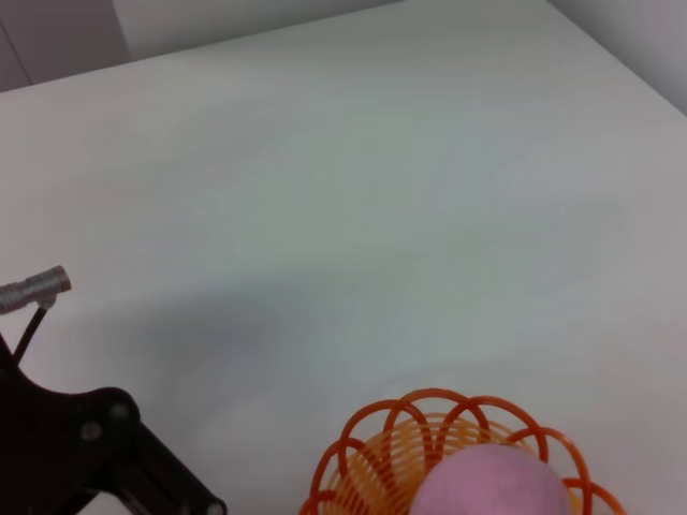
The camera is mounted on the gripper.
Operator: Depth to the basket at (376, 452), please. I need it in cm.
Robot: Approx. 29.3 cm
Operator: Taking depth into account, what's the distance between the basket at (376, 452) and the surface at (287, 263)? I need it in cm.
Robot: Approx. 15.6 cm
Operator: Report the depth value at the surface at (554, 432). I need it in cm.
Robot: Approx. 27.4 cm
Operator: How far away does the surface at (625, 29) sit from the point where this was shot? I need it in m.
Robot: Approx. 0.554 m
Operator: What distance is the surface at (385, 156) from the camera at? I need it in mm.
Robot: Approx. 482 mm
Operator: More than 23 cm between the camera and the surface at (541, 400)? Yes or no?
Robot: Yes
